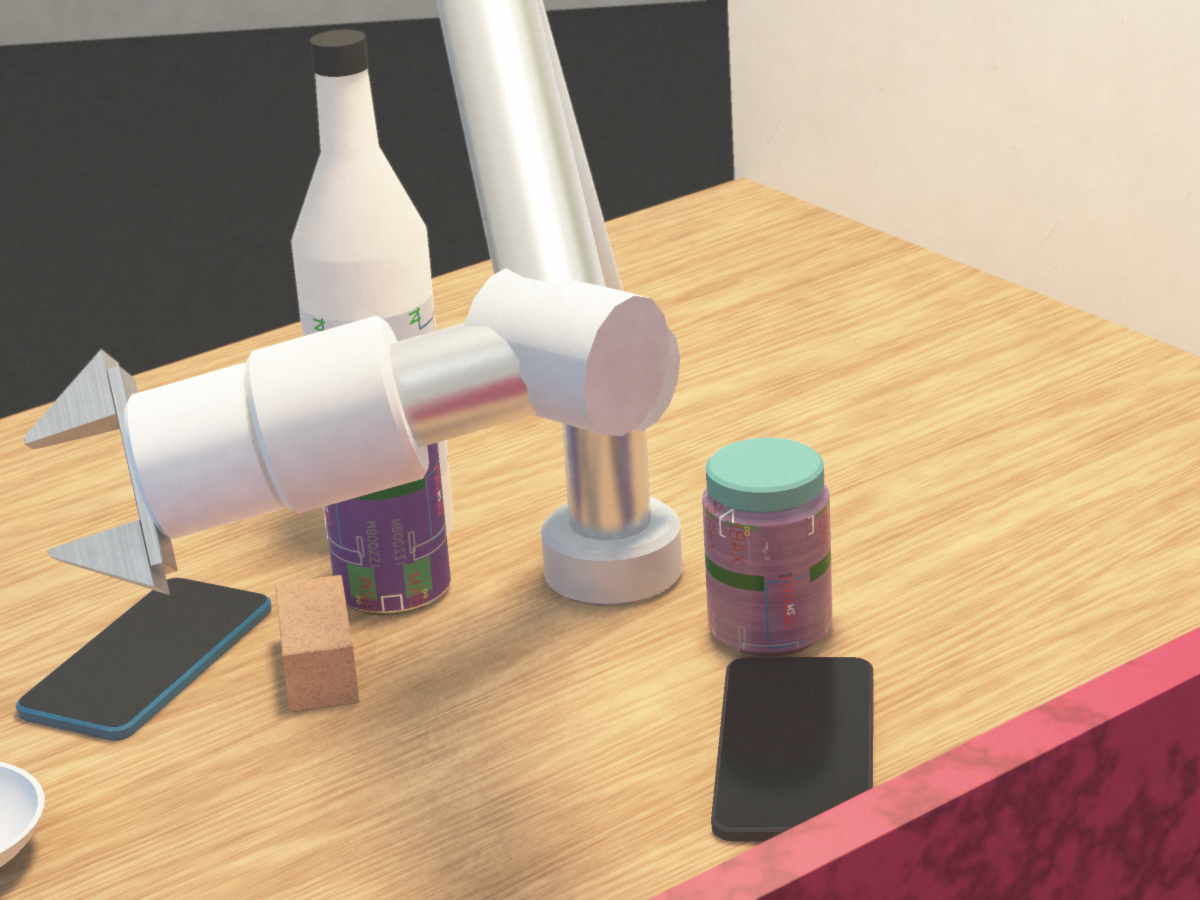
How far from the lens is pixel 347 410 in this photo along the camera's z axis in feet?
3.50

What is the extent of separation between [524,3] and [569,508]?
36.2 cm

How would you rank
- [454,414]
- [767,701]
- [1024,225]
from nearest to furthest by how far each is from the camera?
[454,414]
[767,701]
[1024,225]

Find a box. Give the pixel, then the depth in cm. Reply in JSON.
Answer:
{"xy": [316, 643], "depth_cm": 136.4}

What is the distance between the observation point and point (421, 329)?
4.833 feet

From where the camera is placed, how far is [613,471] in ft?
4.69

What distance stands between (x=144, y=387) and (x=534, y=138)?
27.00 inches

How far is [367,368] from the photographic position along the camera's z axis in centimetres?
106.9

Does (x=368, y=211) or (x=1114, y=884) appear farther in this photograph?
(x=368, y=211)

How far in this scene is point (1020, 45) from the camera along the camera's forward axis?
1.75m

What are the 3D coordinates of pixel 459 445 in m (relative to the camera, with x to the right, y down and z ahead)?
(-0.088, -0.003, 1.646)

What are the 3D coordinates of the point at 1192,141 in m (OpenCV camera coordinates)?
(0.373, -0.194, 1.646)

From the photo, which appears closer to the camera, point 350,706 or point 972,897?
point 972,897

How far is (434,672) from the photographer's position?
4.594 feet

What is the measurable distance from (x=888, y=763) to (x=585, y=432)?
0.840 ft

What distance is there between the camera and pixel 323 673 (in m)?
1.36

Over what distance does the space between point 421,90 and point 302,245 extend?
2.87 meters

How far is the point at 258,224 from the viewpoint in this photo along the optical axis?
12.390ft
